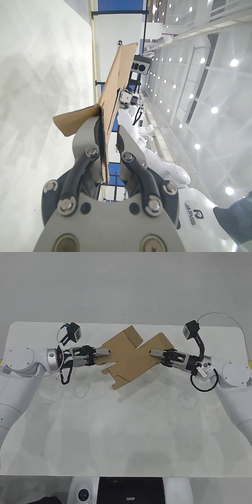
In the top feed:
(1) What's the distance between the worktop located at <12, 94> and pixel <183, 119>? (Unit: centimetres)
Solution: 589.7
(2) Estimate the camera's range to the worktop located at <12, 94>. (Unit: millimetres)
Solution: 150
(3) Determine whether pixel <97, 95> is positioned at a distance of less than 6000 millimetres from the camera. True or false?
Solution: True.
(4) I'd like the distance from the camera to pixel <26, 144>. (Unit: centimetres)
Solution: 18.3
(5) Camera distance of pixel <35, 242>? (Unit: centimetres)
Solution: 20.8
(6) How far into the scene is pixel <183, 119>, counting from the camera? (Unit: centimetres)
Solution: 538.3
